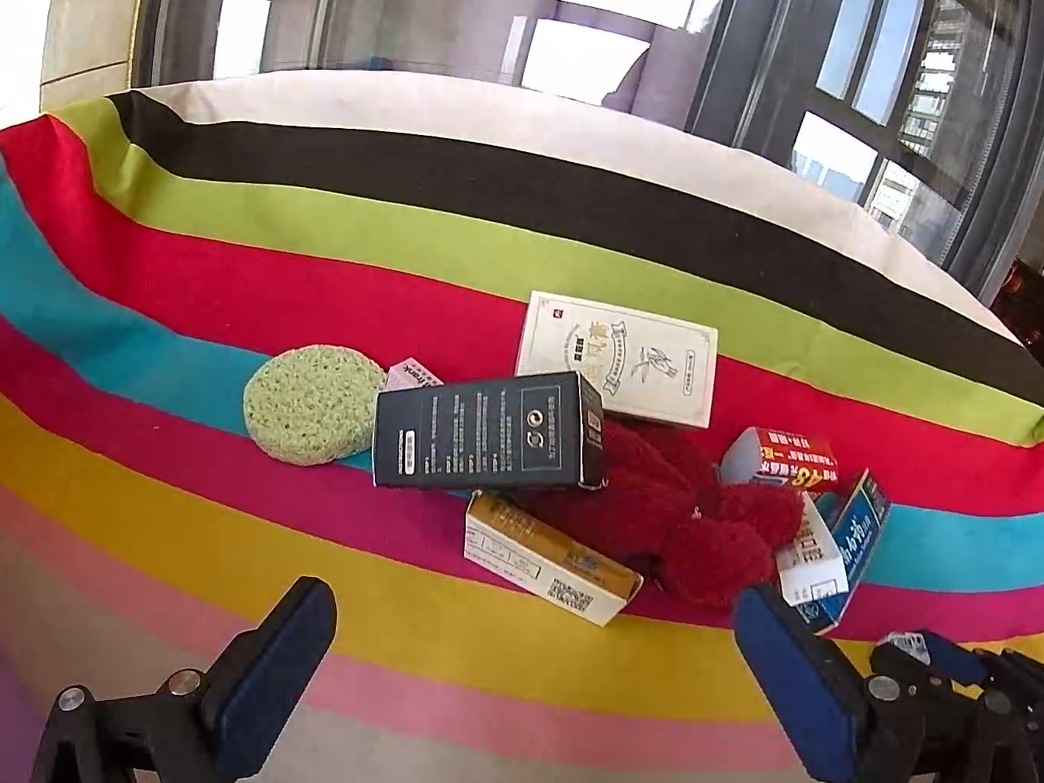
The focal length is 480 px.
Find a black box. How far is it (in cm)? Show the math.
Position in the image: (487, 431)
Endpoints: (486, 380), (488, 490)
Span in the image = √((488 - 486)² + (490 - 380)²) = 110 px
Physical span ≈ 3.8 cm
Distance = focal length × physical span / span in the image = 480 × 3.8 / 110 = 16.6 cm
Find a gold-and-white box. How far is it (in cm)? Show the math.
Position in the image: (546, 560)
Endpoints: (465, 518), (626, 605)
Span in the image = √((626 - 465)² + (605 - 518)²) = 183 px
Physical span ≈ 6.6 cm
Distance = focal length × physical span / span in the image = 480 × 6.6 / 183 = 17.3 cm
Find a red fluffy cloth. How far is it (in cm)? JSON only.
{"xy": [666, 521], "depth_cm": 17.4}
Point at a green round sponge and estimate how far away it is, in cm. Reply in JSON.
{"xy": [308, 400], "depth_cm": 21.2}
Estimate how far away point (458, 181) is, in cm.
23.3
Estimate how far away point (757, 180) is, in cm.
20.7
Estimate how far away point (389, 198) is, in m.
0.24
